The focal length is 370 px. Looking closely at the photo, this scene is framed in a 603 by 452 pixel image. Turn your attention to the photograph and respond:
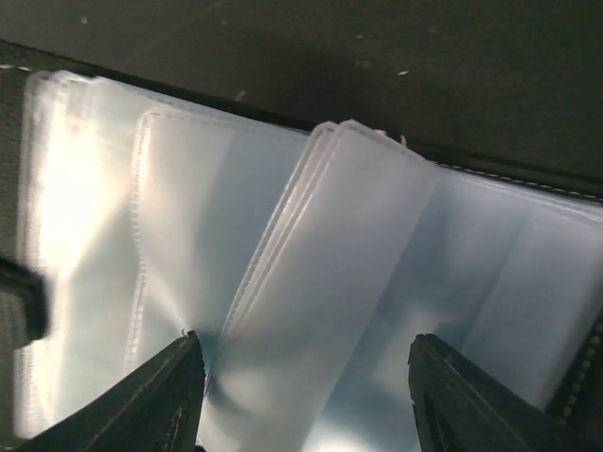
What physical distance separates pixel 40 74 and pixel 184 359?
0.217 feet

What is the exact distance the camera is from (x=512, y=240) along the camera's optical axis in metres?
0.087

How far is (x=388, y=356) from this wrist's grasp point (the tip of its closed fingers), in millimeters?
21

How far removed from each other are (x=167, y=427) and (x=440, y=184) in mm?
81

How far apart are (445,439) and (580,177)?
0.065m

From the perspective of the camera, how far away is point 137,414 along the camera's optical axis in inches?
2.32

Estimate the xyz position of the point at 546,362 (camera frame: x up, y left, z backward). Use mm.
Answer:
(-32, -60, -87)

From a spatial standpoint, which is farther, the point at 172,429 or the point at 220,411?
the point at 220,411

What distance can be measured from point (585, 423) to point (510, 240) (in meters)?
0.046

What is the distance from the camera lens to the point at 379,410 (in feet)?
0.325

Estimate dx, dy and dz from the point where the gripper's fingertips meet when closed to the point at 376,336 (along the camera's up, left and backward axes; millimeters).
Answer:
(5, -18, -1)

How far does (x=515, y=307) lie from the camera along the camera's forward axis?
0.088 metres

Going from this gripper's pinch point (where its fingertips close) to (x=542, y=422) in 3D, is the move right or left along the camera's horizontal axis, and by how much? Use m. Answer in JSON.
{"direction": "right", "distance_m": 0.033}

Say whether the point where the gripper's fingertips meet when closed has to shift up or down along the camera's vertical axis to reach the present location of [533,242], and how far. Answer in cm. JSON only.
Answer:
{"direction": "up", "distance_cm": 3.0}

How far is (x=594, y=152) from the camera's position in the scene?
8.1cm

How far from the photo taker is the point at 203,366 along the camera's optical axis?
0.093 metres

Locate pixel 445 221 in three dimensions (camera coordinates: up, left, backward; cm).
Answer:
(0.1, -3.6, -8.9)

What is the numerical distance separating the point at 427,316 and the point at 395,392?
0.023 metres

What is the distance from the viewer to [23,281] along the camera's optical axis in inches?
3.35

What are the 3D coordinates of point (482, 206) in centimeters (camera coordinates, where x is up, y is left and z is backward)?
(0.5, -4.4, -8.7)

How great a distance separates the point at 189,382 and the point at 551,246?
0.290ft

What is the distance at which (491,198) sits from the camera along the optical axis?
0.086 metres

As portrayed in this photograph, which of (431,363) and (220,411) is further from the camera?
(220,411)

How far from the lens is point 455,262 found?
0.090 metres
